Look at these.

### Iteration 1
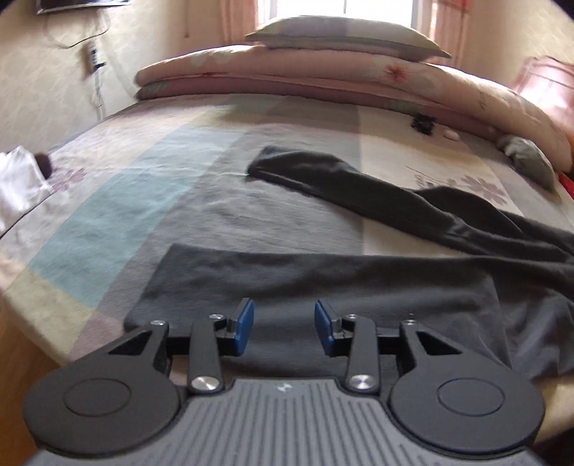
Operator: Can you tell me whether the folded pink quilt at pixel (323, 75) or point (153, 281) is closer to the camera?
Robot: Point (153, 281)
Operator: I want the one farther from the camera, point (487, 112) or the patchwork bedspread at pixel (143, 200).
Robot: Point (487, 112)
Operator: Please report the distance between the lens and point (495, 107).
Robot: Around 61.5 cm
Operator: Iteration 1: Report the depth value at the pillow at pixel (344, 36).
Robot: Around 69.3 cm

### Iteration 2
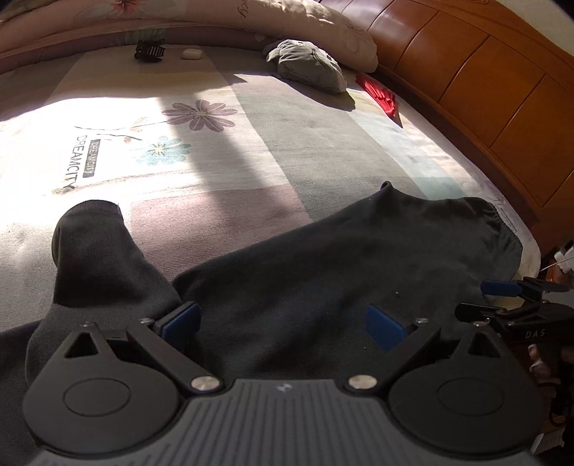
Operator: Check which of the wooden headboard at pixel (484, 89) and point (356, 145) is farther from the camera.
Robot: The wooden headboard at pixel (484, 89)
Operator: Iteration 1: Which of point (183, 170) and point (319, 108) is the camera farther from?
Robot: Point (319, 108)
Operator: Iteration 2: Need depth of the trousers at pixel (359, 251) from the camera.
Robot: Around 24.1 cm
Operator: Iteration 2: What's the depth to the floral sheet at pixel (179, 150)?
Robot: Around 28.0 cm
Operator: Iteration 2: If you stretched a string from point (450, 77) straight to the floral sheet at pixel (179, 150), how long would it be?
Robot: Around 94.9 cm
